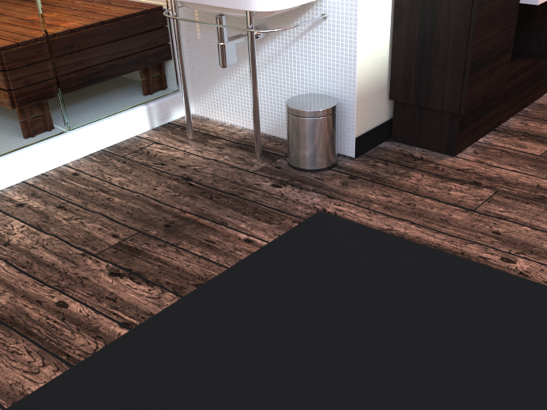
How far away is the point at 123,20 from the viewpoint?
3.23 m

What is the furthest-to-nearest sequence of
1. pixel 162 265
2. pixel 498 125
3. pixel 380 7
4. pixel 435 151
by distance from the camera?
pixel 498 125
pixel 435 151
pixel 380 7
pixel 162 265

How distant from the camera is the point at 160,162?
316 centimetres

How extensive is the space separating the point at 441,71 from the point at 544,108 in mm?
920

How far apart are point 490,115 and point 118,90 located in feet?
5.67

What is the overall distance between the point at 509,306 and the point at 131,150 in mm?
2664

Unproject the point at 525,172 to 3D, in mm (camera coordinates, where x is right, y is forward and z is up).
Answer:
(1041, 2922, 134)

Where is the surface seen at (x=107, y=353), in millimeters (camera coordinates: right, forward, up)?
(-182, 764, -162)

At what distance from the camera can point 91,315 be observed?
84.6 inches

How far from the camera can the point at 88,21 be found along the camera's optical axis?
3.09 metres

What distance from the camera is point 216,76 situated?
345 centimetres

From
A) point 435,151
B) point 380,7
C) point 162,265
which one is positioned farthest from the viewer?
point 435,151

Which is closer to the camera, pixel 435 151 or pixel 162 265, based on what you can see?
pixel 162 265

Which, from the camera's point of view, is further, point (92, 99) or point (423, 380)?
point (92, 99)

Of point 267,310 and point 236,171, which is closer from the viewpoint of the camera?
point 267,310

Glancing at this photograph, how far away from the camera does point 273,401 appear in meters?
0.69

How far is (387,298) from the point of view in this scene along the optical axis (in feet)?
2.74

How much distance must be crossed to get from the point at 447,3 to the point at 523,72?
0.83 metres

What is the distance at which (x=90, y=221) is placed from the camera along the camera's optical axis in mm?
2682

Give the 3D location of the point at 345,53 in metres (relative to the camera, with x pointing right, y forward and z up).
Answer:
(0.29, 2.91, 0.62)

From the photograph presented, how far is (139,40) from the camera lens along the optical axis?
10.9 feet

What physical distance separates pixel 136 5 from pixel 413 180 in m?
1.49

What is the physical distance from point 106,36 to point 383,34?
1220mm
